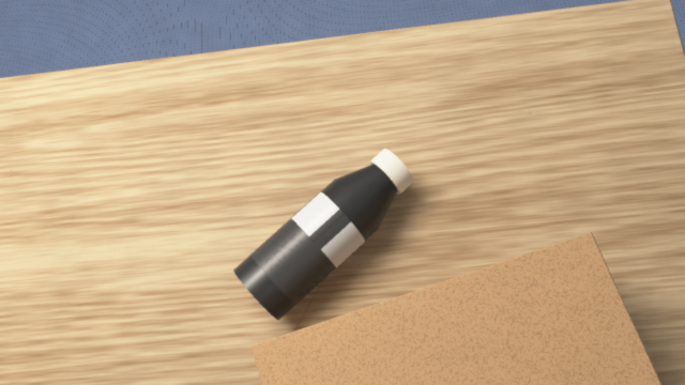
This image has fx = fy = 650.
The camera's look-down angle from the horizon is 71°.
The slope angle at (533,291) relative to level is 0°.
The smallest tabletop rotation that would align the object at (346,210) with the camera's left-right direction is 42°.
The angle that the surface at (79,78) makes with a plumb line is 90°.
